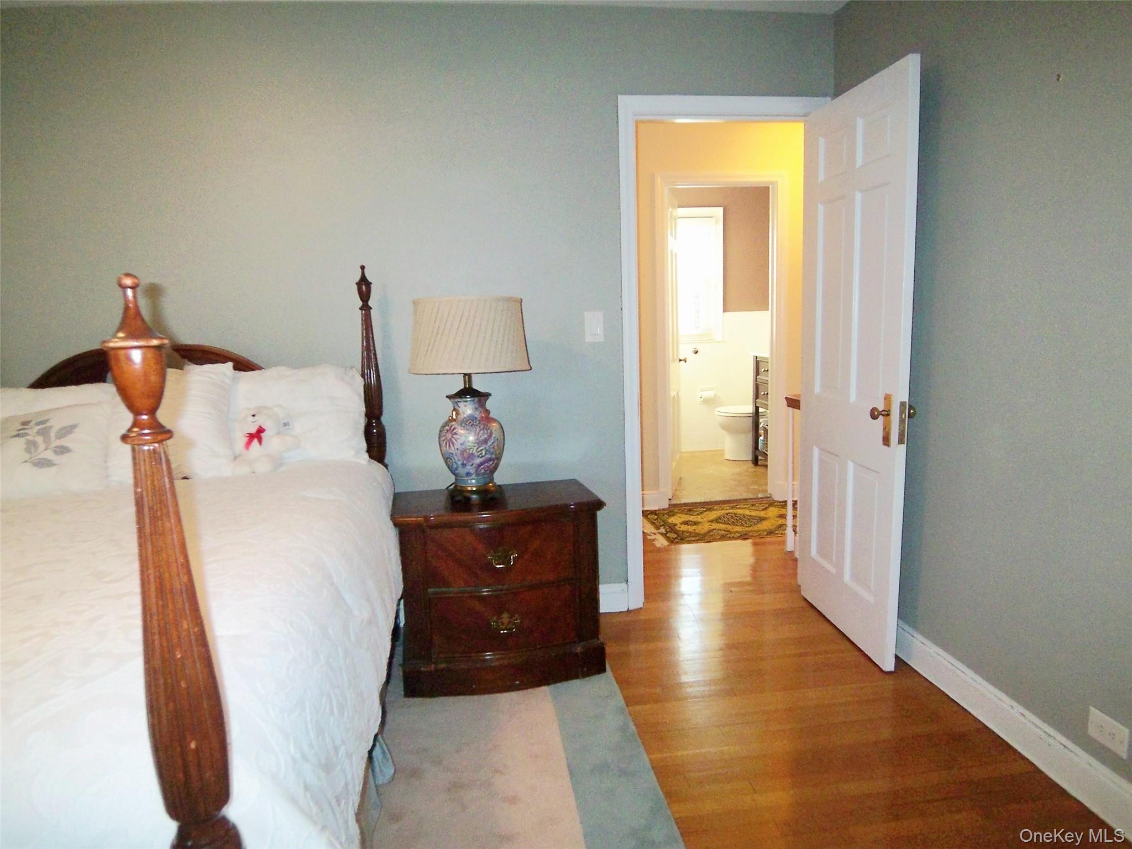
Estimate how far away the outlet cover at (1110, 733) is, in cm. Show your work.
Endpoints: (1089, 706), (1126, 759)
Physical span ~ 15.4 cm
Span in pixels = sqrt((1126 - 1089)**2 + (759 - 706)**2) = 65 px
Focal length ~ 750 px
Distance from the camera = focal length * physical span / span in pixels = 750 * 15.4 / 65 = 177.7 cm
